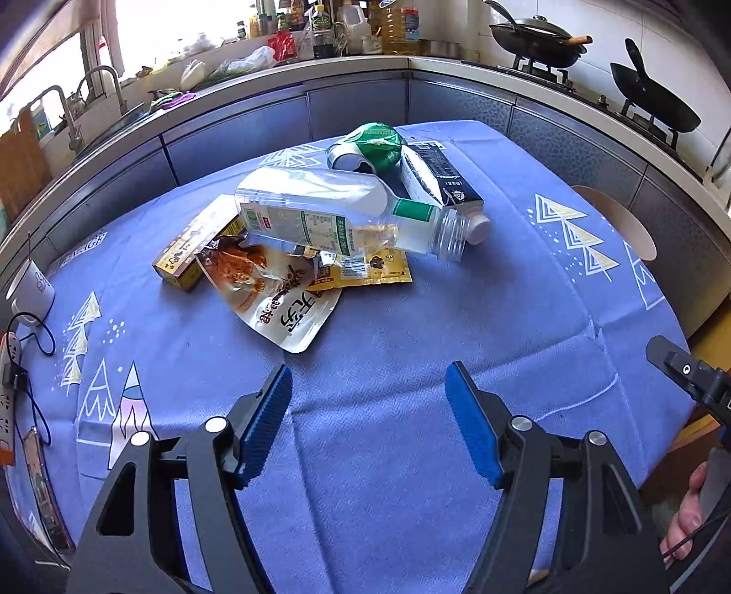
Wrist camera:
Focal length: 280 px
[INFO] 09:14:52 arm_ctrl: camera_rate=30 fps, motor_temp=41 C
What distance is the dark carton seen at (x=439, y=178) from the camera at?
23.2 cm.
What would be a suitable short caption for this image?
Robot grippers facing a pile of kitchen recyclables
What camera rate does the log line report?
30 fps
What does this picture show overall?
Two black gripper arms with blue pads reach over a blue-clothed table holding a pile of empty packaging, with a kitchen counter and stove behind.
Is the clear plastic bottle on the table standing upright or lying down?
Lying on its side
